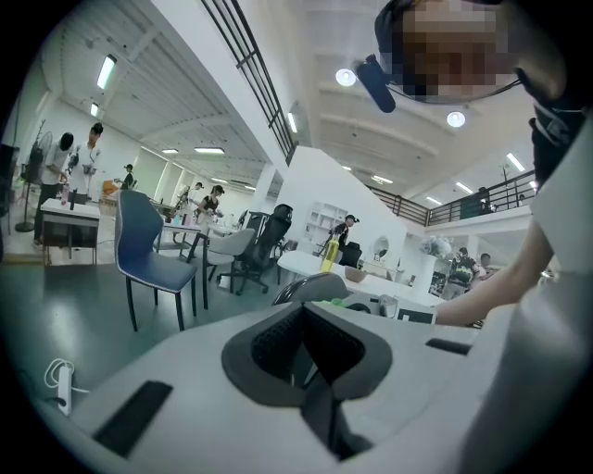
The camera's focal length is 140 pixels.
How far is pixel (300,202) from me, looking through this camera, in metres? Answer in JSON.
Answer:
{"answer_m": 3.60}
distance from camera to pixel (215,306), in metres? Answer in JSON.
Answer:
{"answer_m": 1.06}
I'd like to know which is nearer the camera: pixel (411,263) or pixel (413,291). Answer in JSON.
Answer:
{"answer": "pixel (413,291)"}
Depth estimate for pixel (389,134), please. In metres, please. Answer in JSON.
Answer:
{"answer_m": 4.17}
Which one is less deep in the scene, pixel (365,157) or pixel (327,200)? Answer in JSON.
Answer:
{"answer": "pixel (327,200)"}
